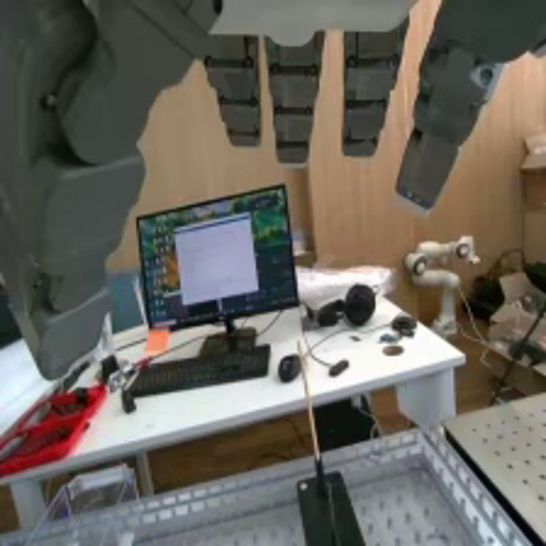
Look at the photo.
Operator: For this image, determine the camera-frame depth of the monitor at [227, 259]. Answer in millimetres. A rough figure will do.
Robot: 1143 mm
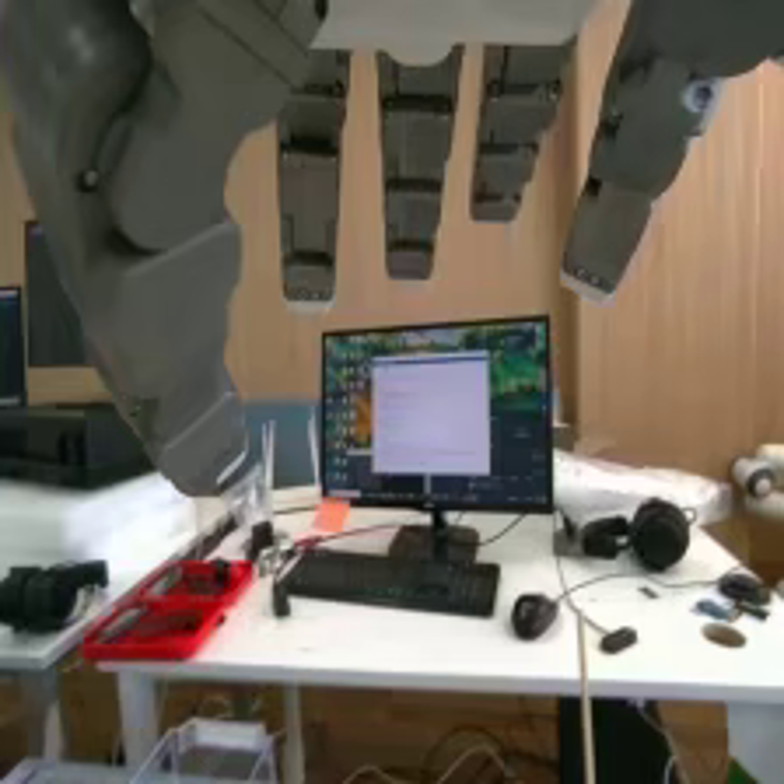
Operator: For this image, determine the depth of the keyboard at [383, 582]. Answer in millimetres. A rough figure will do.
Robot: 945 mm
